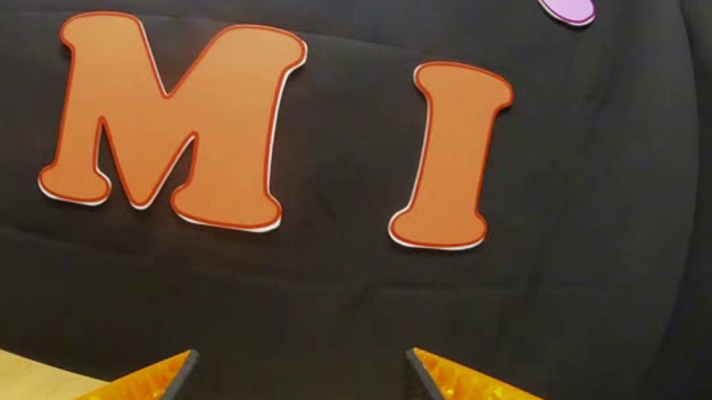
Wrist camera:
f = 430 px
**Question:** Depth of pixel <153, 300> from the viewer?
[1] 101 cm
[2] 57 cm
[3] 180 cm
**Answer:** 2

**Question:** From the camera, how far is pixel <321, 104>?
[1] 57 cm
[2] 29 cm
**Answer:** 1

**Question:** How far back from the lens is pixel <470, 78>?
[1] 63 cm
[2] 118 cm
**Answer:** 1

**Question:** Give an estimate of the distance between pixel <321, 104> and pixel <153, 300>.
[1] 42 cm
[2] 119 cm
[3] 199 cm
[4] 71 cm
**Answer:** 1

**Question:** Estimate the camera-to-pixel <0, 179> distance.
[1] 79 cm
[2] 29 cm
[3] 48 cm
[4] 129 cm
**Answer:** 3

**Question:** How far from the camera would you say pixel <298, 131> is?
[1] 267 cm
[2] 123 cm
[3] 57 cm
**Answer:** 3

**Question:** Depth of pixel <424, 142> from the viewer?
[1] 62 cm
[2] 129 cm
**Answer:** 1

